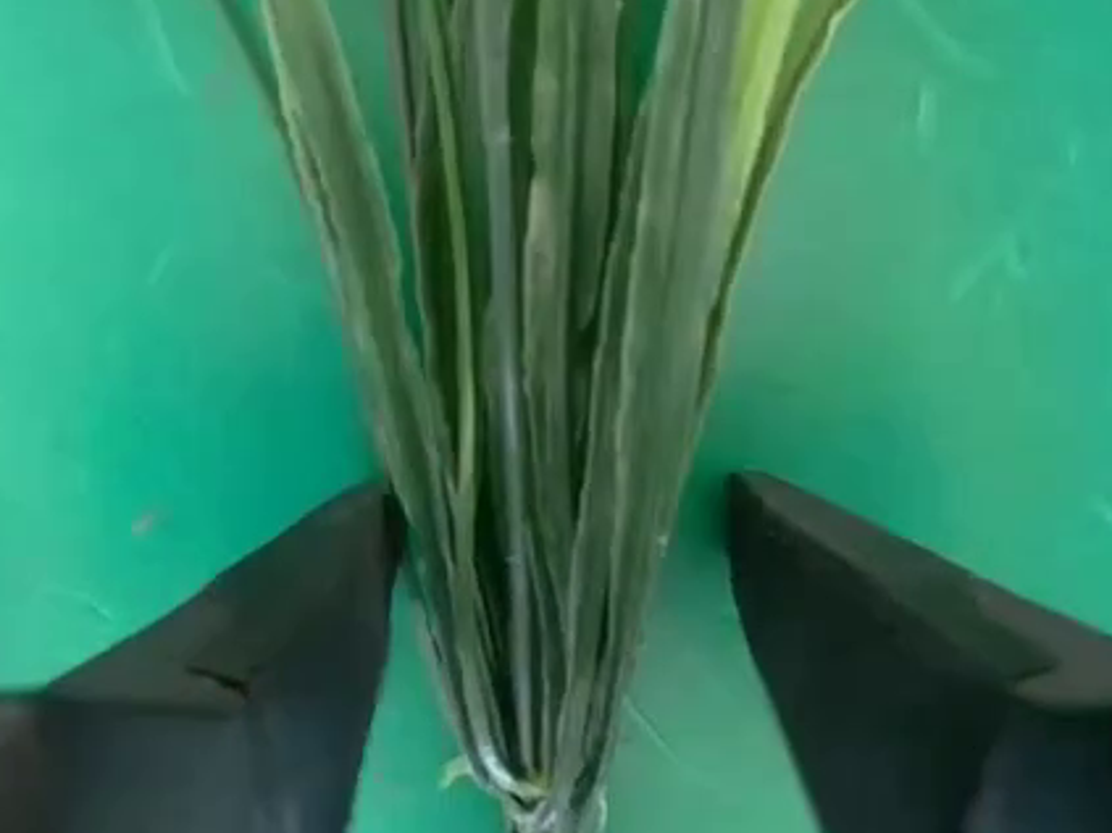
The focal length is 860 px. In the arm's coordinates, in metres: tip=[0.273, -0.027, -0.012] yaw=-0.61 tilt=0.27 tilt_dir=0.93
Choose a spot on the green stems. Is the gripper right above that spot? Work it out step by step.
Green stems: pixel (534, 379)
Going straight down, the gripper lands at: (548, 517)
Gap right in the image ≈ -0.003 m
Gap up in the image ≈ 0.020 m
Image right, in the arm's axes = (cos(yaw), sin(yaw)) = (cos(-0.61), sin(-0.61)) = (0.820, -0.573)
Image up, in the arm's axes = (-sin(yaw), cos(yaw)) = (0.573, 0.820)
Move = gap right * image right + gap up * image up = -0.003 * (0.820, -0.573) + 0.020 * (0.573, 0.820) = (0.009, 0.018) m
Target = tip + move = (0.273, -0.027) + (0.009, 0.018) = (0.282, -0.009) m
Length of the move = sqrt(0.009^2 + 0.018^2) = 0.02012 m
Lined up (within 0.02 m)? 0.02012 >= 0.02, so no
